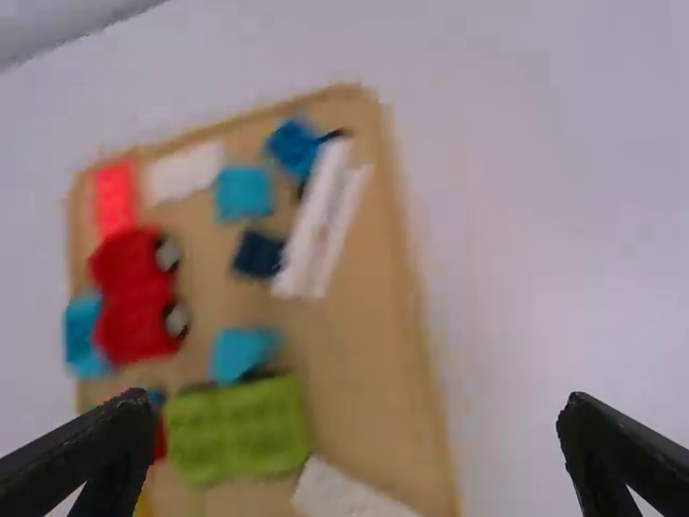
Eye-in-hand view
Prompt: Say whether the arm needs to shift left or right to align with the green block at 243,427. Use a full sentence.
Response: Relative to the end effector, the green block at 243,427 falls on the left.

Prompt: Say whether the arm needs to shift left or right to align with the red wheeled block at 136,303. Use a full sentence.
Response: Relative to the end effector, the red wheeled block at 136,303 falls on the left.

Prompt: How far is the green block at 243,427 in front of your fingers, counting only the direction they point, in centimeters? Use a full sentence.
Response: To be level with the green block at 243,427, the gripper must still advance 11.9 centimetres.

